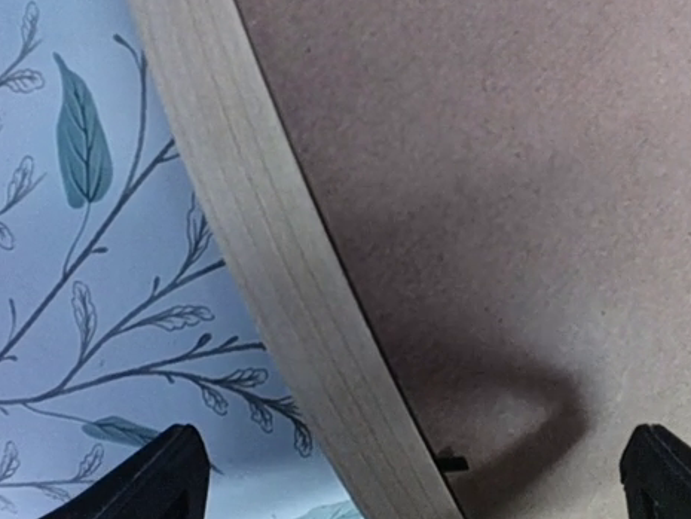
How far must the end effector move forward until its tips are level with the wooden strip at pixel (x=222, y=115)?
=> 14 millimeters
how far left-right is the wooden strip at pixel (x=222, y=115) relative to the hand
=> 32 millimeters left
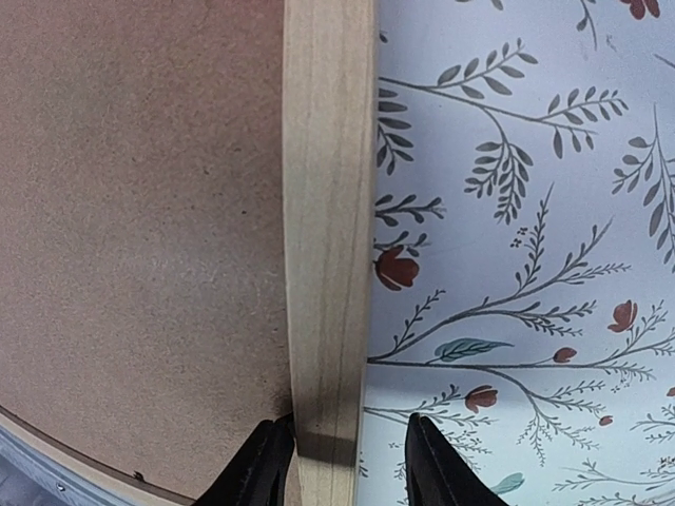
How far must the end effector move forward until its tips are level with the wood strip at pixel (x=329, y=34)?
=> 18 millimeters
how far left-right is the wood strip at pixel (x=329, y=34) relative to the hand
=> 3 millimeters left
